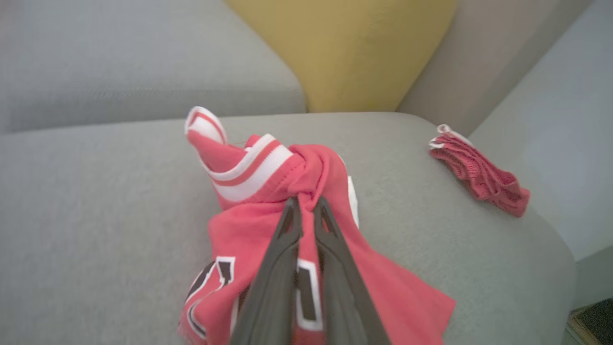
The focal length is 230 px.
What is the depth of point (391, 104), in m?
0.72
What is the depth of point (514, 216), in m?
0.41
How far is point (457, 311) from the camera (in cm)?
23.0
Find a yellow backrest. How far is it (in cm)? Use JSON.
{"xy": [354, 44], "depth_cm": 51.3}
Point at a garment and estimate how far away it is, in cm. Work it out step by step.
Location: (492, 185)
Opposite edges: (433, 139), (525, 210)
Apparent size = sqrt((525 - 433)^2 + (210 - 139)^2) = 116 px
Actual size: about 19.5 cm
Depth = focal length * actual size / apparent size = 230 * 19.5 / 116 = 38.7 cm
